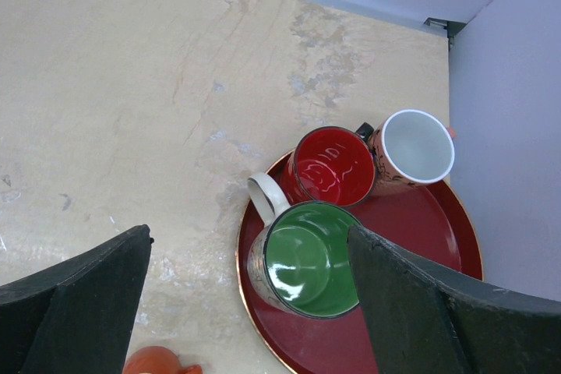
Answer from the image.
Query: Along the gripper's axis, how far is the white cup seen at column 416, row 148 ahead of the jaws (inches)? Leave out the unit.
Result: 8.4
Query: How far apart sideways are the gripper tips and the red tray seen at column 420, row 234, and in what direction (inches)? Leave out the unit. Use signs: + is right.
Result: 8.6
Query: How far is it, along the gripper's heading, from the fingertips to the green-inside mug seen at column 308, row 261 (inches)? Leave out the unit.
Result: 4.9
Query: Is the red cup seen at column 332, row 165 inside 20in of the manipulator's finger tips? Return a boolean.
Result: true
Query: Where is the white cup seen at column 416, row 148 left-right relative to the gripper fingers, and how far (inches)? Leave out the unit. Count right as positive.
Result: 7.5
Query: How far does the green-inside mug seen at column 308, row 261 sit to either side of the jaws (inches)? Leave out the unit. Positive means right.
Result: 2.7
Query: how far forward along the gripper's axis is the red tray seen at column 420, row 234 relative to the finger tips
Use inches. Leave out the unit.
Result: 6.8
